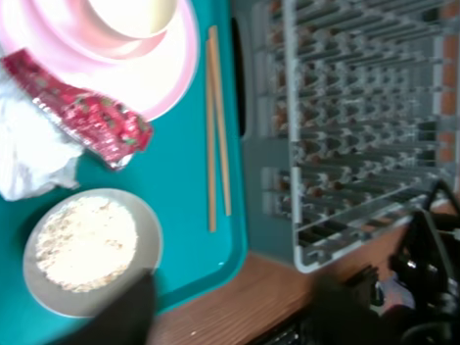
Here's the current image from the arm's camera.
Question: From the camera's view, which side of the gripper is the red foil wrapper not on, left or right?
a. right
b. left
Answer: a. right

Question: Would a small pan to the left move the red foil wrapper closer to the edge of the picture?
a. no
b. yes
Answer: a. no

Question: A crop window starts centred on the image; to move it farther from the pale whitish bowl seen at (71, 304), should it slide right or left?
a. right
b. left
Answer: a. right

